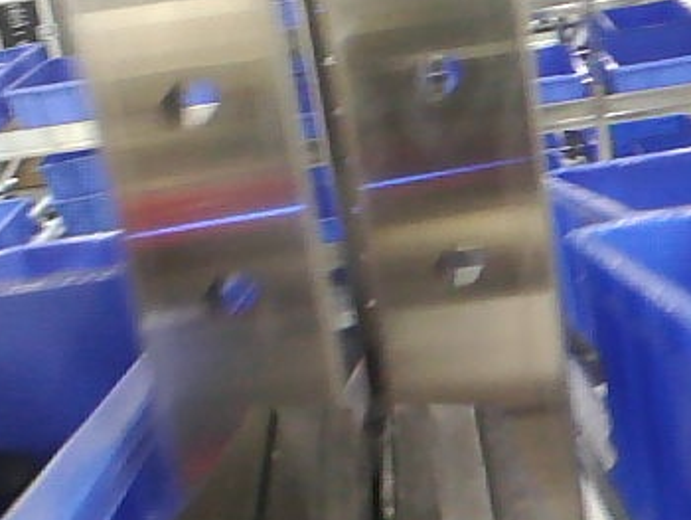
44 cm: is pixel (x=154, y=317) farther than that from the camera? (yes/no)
No
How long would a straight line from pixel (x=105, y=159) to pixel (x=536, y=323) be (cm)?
Around 11.9 cm.
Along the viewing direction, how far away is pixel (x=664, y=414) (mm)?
Roughly 484 mm.
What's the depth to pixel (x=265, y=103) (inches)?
9.3 in, roughly.
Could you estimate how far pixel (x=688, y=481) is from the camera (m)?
Estimated at 0.468 m.
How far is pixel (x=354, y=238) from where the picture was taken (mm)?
Estimated at 242 mm.
